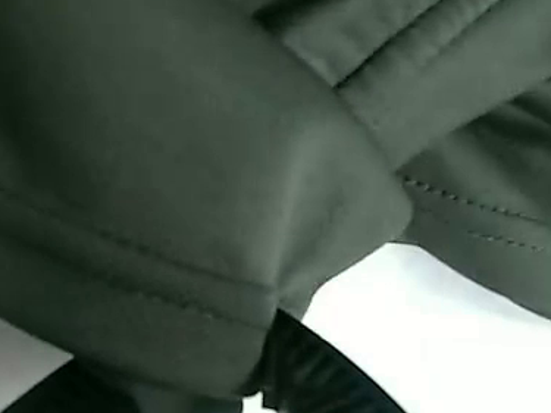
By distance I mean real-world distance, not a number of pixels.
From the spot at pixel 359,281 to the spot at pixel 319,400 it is 2 in.
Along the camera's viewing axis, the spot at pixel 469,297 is 7 in out.
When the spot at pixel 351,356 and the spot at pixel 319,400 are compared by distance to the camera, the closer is the spot at pixel 319,400.
